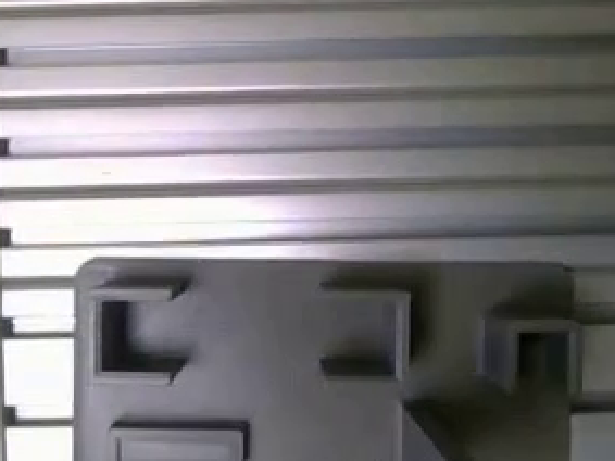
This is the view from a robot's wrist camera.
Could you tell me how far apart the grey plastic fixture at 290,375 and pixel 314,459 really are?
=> about 38 mm
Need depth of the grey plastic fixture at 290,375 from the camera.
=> about 371 mm
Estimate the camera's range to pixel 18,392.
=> about 374 mm
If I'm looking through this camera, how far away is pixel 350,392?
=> about 372 mm
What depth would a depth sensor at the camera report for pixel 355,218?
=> about 379 mm
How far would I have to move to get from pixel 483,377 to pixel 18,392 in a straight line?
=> about 205 mm
